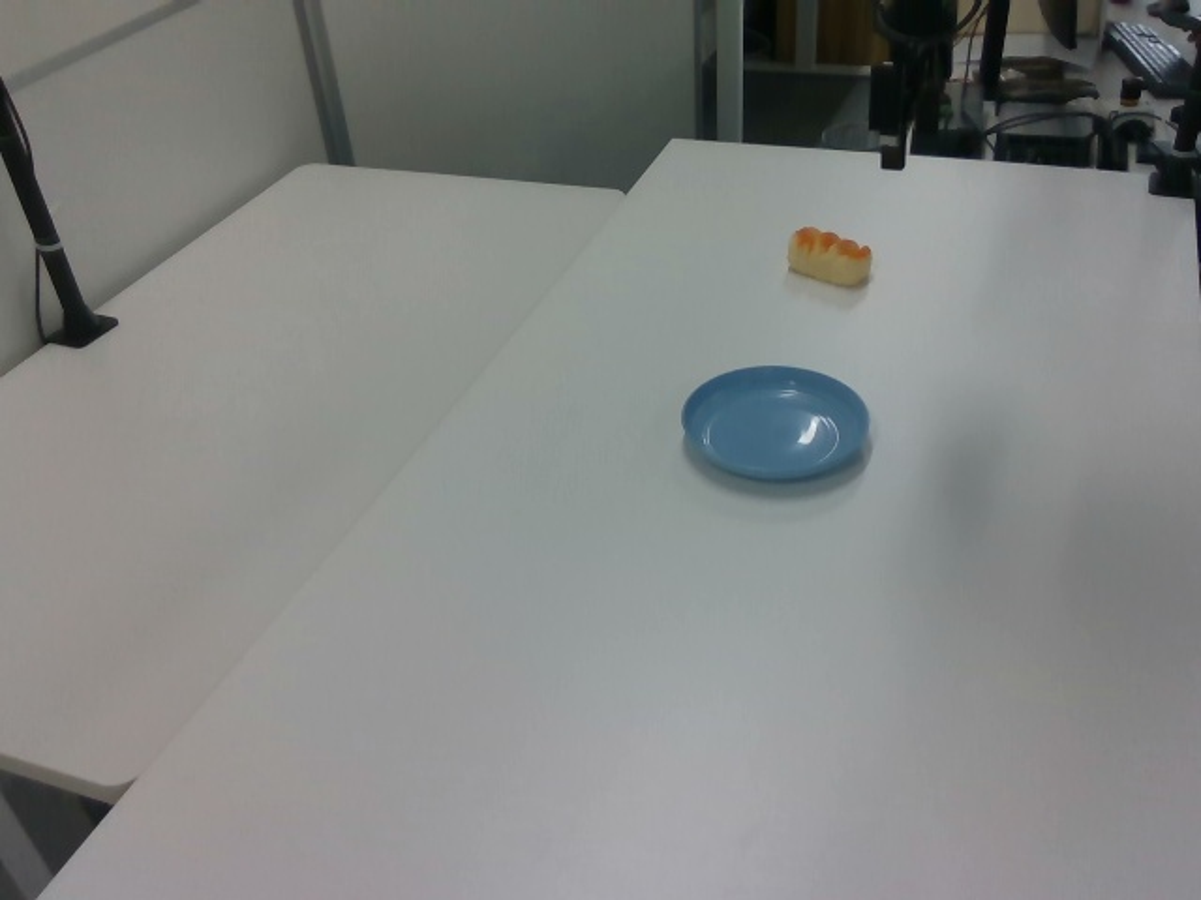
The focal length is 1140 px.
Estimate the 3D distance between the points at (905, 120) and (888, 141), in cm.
2.4
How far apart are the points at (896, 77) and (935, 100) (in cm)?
12.8
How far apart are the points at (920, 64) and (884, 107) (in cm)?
4.7
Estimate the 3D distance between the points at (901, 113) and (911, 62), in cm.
4.4
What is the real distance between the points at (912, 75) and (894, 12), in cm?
6.0
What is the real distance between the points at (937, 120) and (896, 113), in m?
0.127
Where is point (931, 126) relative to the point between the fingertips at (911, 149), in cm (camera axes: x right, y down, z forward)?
2.6, -2.8, 2.2
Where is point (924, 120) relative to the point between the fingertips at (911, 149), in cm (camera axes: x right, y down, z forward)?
1.9, -3.4, 2.3
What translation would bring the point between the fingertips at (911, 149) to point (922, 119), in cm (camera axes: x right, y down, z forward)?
1.7, -3.5, 2.3
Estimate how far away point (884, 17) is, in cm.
100.7
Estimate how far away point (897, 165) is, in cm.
106.2
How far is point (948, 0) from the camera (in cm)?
98.9
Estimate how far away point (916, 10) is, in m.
0.987
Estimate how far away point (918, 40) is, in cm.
100.2
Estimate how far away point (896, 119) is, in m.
1.012
